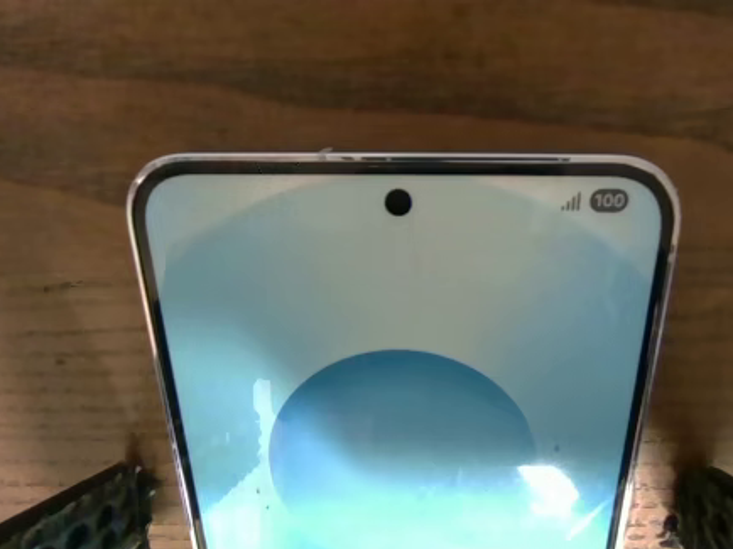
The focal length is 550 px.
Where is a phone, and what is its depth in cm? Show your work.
Pixel: (406, 301)
Endpoints: (159, 380), (649, 380)
Apparent size = 649 − 159 = 490 px
Actual size ≈ 7.7 cm
Distance = focal length × actual size ÷ apparent size = 550 × 7.7 ÷ 490 = 8.6 cm
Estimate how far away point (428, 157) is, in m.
0.074
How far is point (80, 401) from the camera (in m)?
0.089
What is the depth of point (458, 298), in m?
0.081
